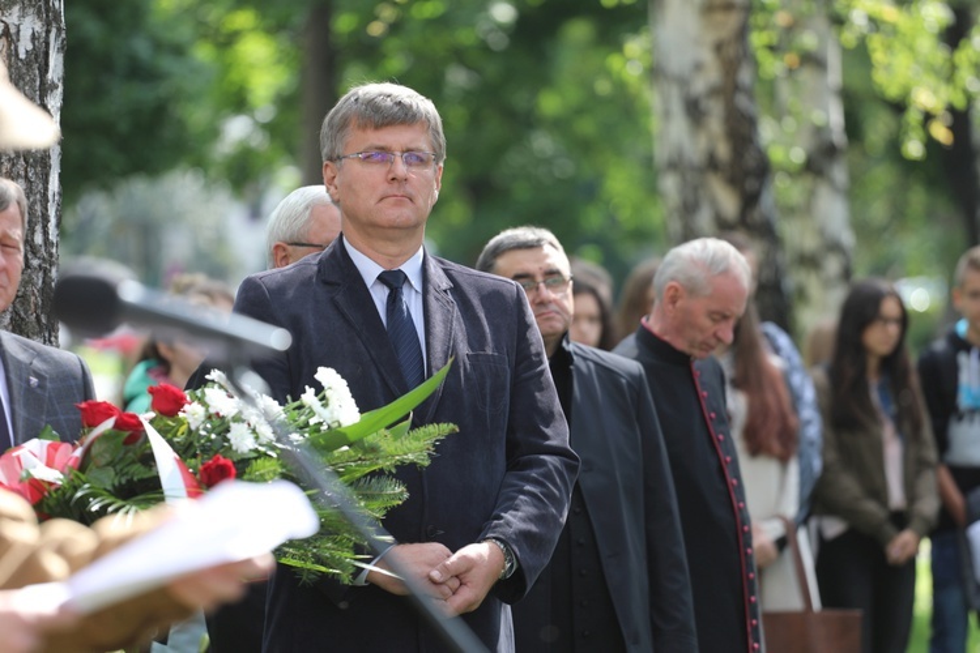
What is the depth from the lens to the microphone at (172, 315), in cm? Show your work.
Edge pixels: (53, 298), (290, 343)
Actual size across the view ≈ 37.8 cm
Size in the image = sqrt((290 - 53)^2 + (343 - 298)^2) = 241 px
Focal length ≈ 3280 px
Distance from the camera = focal length * actual size / size in the image = 3280 * 37.8 / 241 = 514.5 cm
